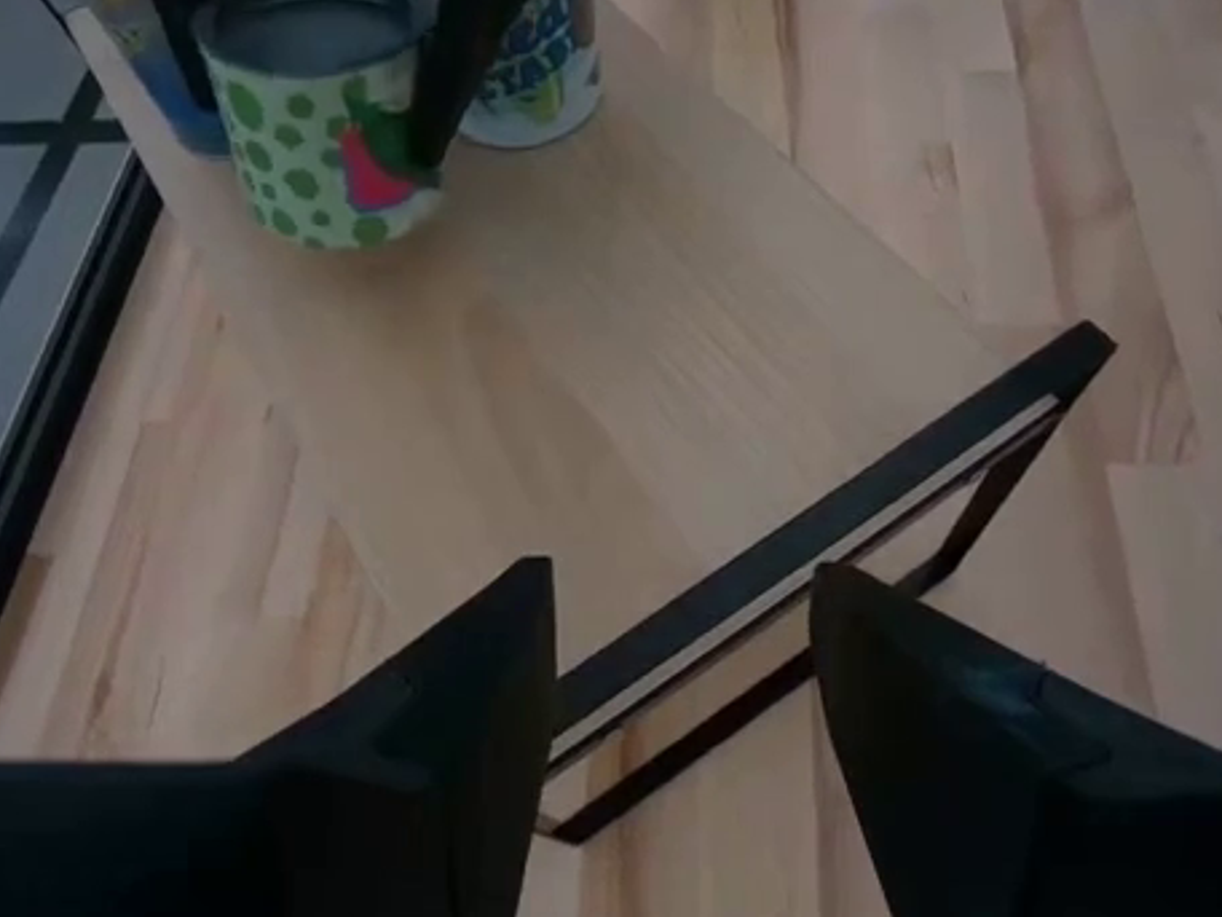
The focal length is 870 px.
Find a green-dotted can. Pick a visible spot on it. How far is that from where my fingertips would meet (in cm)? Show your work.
Where the fingertips would meet: at (702, 611), depth ≈ 11.0 cm
Green-dotted can: at (309, 33), depth ≈ 23.9 cm
Ahead = object depth - fingertip depth = 23.9 - 11.0 = 12.9 cm
Right of the fingertips ≈ -9.7 cm
Down from the fingertips ≈ -13.7 cm
Distance = √(ahead² + right² + down²) = √(12.9² + (-9.7)² + (-13.7)²) = 21.2 cm
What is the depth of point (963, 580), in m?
0.384
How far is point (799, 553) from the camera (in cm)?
20.7
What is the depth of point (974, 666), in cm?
7.6
